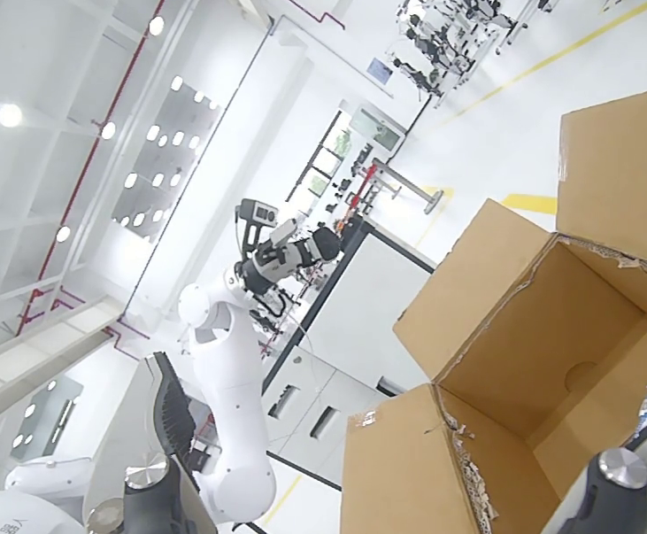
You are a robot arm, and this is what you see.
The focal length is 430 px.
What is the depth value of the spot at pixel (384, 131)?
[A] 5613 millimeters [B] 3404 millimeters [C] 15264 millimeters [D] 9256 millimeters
A
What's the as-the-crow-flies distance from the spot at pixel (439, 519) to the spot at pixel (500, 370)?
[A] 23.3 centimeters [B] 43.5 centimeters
A
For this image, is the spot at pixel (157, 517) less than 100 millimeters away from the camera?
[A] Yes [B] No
A
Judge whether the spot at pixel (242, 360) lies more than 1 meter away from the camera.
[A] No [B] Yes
A
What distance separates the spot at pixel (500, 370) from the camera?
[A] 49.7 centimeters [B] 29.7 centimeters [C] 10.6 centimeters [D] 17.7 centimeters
A
